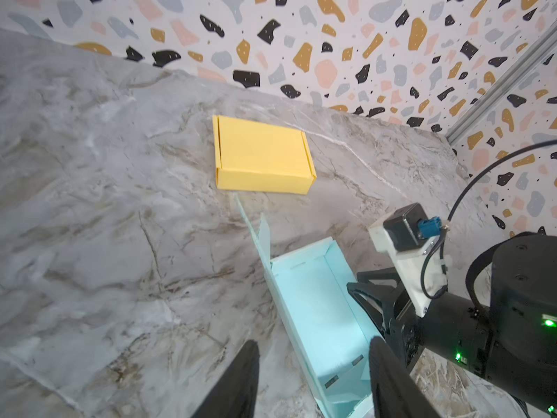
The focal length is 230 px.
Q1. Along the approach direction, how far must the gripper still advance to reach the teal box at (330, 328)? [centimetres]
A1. 16.0 centimetres

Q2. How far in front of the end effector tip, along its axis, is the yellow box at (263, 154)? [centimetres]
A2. 30.6 centimetres

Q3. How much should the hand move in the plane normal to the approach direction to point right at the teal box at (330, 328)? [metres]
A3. 0.026 metres right, then 0.177 metres down

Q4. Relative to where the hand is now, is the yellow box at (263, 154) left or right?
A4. left

